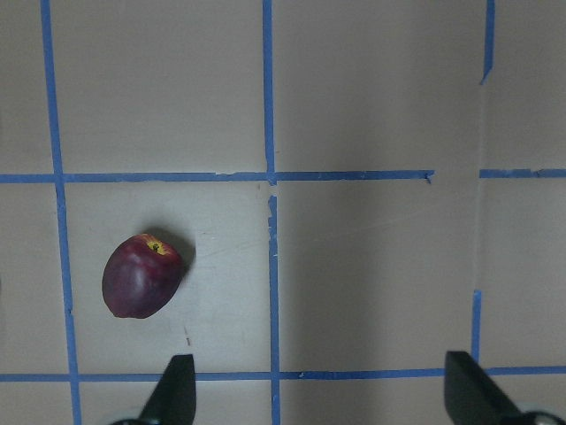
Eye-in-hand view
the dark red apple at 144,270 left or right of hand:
left
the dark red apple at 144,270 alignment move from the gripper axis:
6.1 inches left, 1.1 inches down
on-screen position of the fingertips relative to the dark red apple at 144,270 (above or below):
below
